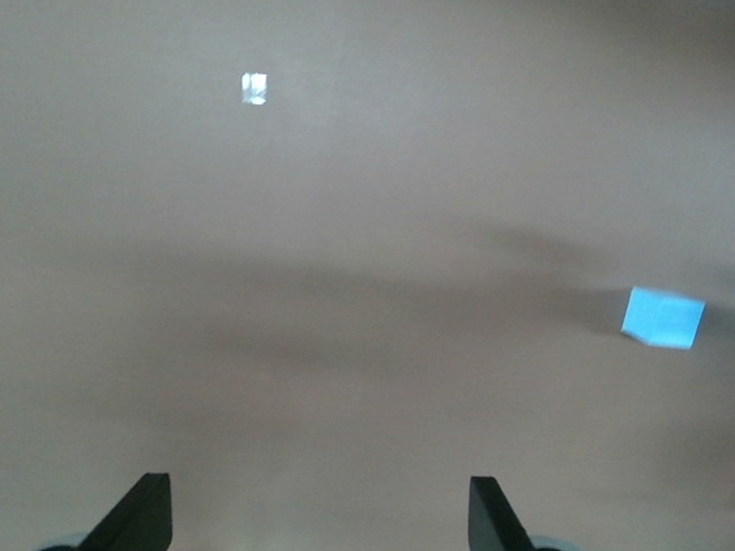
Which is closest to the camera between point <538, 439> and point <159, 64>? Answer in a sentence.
That would be point <159, 64>.
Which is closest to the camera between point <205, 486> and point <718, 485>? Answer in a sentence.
That would be point <205, 486>.
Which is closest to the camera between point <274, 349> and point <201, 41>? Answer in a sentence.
That would be point <201, 41>.
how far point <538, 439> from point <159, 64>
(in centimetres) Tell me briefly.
Close to 67.8 centimeters.
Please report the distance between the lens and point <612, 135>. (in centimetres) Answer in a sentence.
The camera is 63.2 centimeters from point <612, 135>.
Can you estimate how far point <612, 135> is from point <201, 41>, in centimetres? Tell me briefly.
49.4 centimeters or so.
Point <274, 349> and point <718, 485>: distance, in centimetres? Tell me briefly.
71.0 centimeters
